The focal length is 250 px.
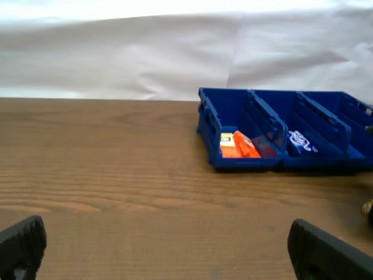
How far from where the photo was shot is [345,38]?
0.60 m

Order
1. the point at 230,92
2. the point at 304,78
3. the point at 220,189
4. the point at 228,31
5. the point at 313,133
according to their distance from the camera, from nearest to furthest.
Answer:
1. the point at 220,189
2. the point at 313,133
3. the point at 230,92
4. the point at 228,31
5. the point at 304,78

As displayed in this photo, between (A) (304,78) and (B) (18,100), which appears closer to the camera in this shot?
(B) (18,100)

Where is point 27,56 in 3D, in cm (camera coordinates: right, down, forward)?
(-36.0, -18.8, 53.6)

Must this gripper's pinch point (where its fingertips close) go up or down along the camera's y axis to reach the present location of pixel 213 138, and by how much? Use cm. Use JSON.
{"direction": "up", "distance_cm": 3.9}

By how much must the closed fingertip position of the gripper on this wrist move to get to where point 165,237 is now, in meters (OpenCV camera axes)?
(-0.016, 0.078, 0.195)

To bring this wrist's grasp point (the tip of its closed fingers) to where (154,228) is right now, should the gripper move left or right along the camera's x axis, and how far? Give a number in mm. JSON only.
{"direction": "left", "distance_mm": 29}

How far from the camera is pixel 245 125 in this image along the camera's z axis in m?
0.50

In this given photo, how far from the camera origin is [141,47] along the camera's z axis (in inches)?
21.74

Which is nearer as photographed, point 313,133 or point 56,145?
point 56,145

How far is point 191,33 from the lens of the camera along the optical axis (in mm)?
546

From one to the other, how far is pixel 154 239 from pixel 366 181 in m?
0.35

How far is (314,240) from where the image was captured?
0.268 feet

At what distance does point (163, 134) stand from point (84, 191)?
20.0cm

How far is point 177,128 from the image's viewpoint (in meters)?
0.52

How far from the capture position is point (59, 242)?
0.27 m

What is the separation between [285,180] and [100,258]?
0.961ft

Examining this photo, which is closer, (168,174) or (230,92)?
(168,174)

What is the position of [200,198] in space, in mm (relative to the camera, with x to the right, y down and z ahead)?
(18, 81, 352)

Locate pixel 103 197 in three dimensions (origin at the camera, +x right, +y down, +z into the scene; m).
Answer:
(-0.114, 0.078, 0.333)

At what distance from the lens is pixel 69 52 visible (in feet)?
1.78

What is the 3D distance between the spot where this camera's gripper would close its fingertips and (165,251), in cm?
20.1

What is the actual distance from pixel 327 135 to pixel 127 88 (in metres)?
0.42

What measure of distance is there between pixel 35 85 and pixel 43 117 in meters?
0.12

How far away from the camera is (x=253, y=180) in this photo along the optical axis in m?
0.40

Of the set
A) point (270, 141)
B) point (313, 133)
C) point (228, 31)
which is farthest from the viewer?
point (228, 31)

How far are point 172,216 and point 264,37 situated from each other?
448 millimetres
